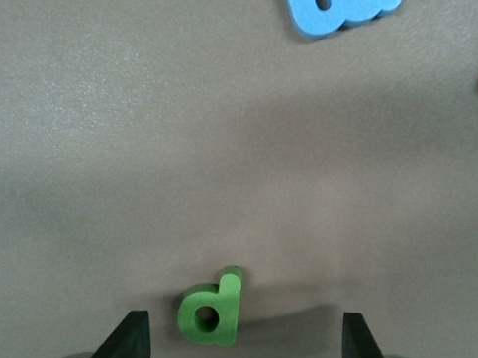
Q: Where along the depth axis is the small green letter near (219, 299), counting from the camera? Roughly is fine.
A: 6 inches.
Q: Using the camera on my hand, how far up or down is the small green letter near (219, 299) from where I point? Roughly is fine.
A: 1 inch up.
